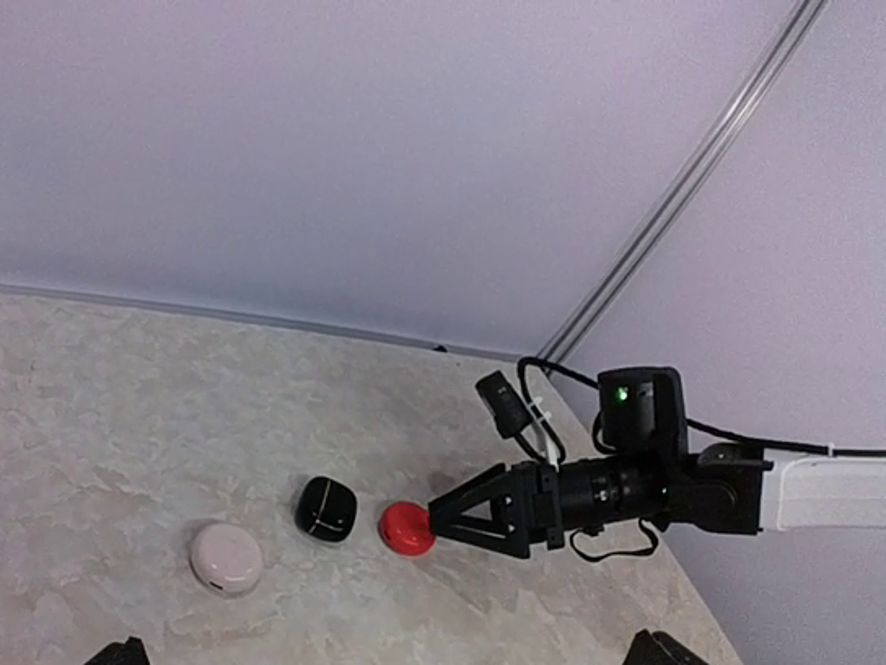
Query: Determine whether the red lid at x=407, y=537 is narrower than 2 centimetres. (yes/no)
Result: No
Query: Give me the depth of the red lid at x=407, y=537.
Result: 45 centimetres
